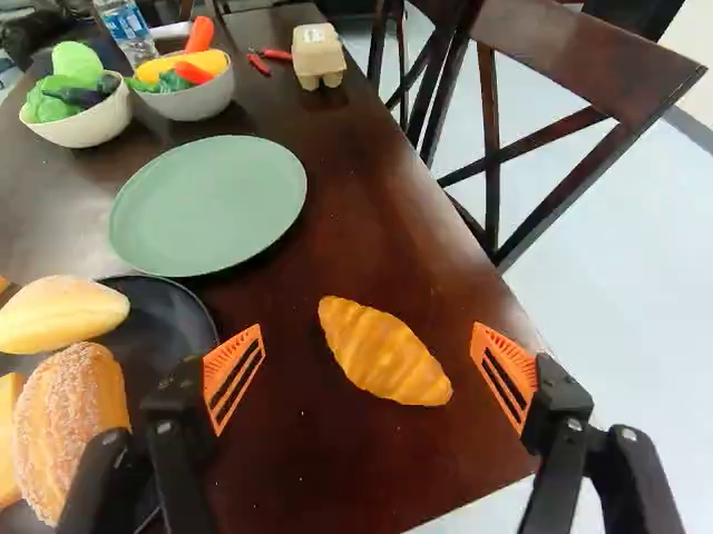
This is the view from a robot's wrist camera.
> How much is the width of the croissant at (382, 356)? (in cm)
6.6 cm
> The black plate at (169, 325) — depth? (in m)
0.278 m
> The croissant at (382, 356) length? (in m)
0.134 m
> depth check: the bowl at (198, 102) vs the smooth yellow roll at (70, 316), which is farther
The bowl
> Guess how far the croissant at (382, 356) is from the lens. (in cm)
21.6 cm
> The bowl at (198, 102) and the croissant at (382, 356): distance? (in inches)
18.0 in
